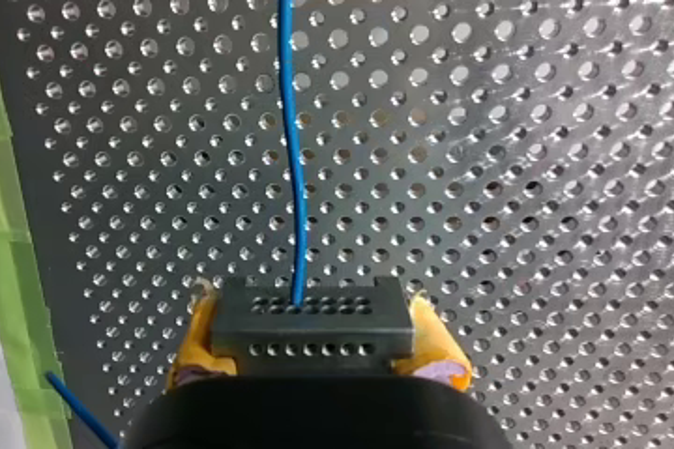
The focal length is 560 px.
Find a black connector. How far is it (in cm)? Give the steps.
Position in the image: (311, 326)
Opposite edges: (210, 326), (412, 326)
Size in the image = 412 − 210 = 202 px
True size ≈ 4.2 cm
Distance = focal length × true size ÷ size in the image = 560 × 4.2 ÷ 202 = 11.6 cm
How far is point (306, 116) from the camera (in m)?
0.305
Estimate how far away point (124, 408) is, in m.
0.411
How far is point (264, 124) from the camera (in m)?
0.309
